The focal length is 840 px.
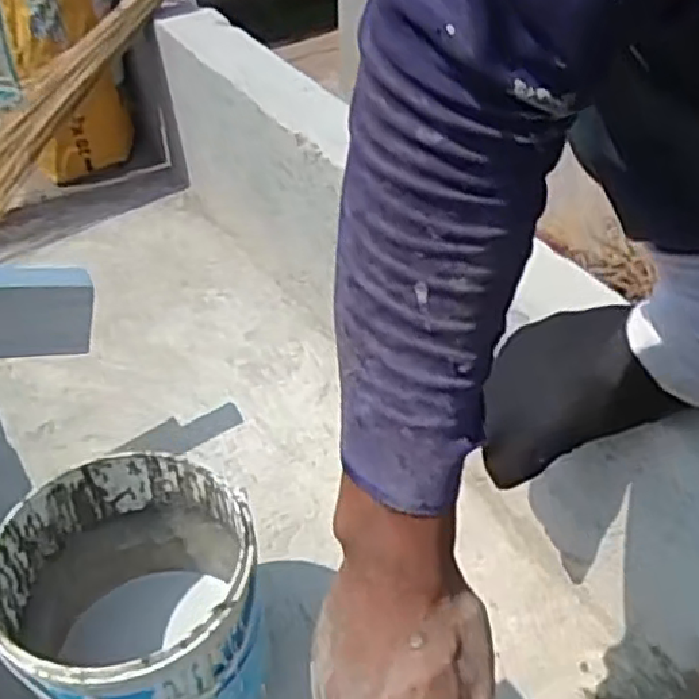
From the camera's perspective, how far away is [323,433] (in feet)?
2.899

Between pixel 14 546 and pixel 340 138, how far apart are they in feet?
1.644

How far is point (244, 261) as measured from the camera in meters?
1.108

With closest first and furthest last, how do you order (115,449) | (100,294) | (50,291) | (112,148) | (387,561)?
(387,561) < (50,291) < (115,449) < (100,294) < (112,148)

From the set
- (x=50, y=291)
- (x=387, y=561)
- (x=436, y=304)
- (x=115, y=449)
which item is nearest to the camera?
(x=436, y=304)

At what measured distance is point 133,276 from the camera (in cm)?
107.2

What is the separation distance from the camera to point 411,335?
33.6 cm

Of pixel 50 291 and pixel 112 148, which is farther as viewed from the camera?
pixel 112 148

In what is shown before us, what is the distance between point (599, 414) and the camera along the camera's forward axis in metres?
0.576

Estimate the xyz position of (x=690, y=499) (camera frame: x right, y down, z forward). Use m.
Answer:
(0.232, 0.102, 0.573)

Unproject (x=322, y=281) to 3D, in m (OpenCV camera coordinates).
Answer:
(-0.031, -0.076, 0.956)

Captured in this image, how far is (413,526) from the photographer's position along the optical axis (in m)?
0.375

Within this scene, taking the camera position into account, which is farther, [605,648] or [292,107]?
[292,107]

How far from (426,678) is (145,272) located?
2.633 ft

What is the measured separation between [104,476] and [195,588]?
0.150 metres

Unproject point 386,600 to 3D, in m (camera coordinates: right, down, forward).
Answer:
(0.017, 0.115, 0.384)

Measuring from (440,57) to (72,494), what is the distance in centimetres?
47.3

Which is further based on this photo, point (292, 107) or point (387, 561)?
point (292, 107)

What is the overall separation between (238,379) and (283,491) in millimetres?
165

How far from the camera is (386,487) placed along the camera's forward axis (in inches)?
14.35

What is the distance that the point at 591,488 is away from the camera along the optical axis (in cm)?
68.0

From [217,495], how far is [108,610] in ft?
0.547

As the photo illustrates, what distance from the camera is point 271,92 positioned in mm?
928
